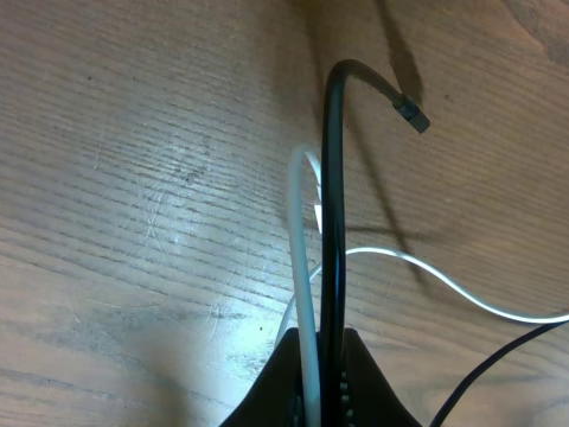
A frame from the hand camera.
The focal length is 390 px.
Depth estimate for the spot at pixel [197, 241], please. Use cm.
20.6 centimetres.

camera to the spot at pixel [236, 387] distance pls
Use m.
0.243 metres.

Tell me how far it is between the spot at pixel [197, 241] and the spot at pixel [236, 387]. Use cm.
10.2 centimetres.

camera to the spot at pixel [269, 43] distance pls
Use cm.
17.3 centimetres.

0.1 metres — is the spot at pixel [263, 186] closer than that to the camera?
No.

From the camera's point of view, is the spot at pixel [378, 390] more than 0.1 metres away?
No.

